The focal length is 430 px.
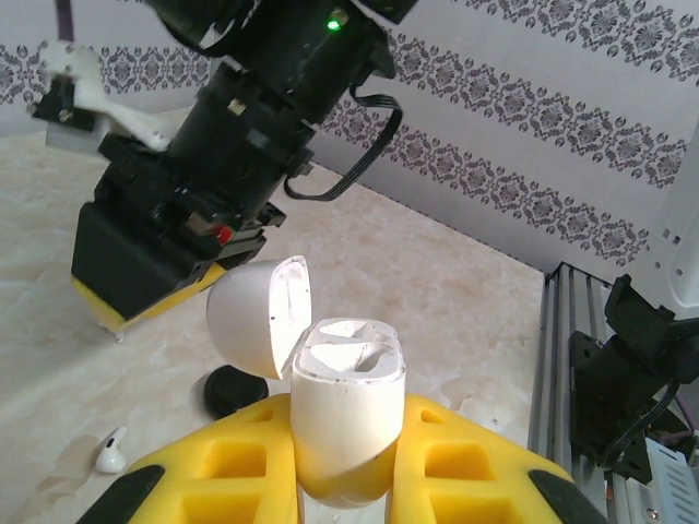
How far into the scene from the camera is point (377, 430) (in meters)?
0.069

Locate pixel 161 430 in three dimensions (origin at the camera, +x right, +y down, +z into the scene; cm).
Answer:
(-12.6, 11.5, 29.8)

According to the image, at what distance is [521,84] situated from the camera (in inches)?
25.73

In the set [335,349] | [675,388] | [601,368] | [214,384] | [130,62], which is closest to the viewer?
[335,349]

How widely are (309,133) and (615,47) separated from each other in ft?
1.936

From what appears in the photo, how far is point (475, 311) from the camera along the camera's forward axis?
53.5cm

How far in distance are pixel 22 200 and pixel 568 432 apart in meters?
0.609

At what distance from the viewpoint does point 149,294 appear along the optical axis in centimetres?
19.7

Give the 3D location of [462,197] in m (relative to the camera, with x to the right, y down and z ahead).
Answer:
(0.213, -0.122, 0.762)

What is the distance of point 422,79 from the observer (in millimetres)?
713

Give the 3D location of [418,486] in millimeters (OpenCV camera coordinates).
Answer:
(11, 30, 59)

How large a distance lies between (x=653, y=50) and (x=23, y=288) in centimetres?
78.4

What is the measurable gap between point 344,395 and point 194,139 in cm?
17.2

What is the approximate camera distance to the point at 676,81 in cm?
57.4

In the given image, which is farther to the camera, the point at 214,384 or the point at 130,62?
the point at 130,62

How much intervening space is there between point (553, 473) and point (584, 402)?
0.454 metres

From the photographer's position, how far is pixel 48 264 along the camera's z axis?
39.2 centimetres

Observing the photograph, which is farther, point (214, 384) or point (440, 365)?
point (440, 365)

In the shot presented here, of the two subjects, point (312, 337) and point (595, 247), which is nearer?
point (312, 337)

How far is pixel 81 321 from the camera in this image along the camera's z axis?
35.2 centimetres

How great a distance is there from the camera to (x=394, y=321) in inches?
18.57

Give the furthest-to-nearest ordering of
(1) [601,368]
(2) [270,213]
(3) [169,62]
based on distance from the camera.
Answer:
(3) [169,62] > (1) [601,368] > (2) [270,213]

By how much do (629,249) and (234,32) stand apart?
70.5 cm
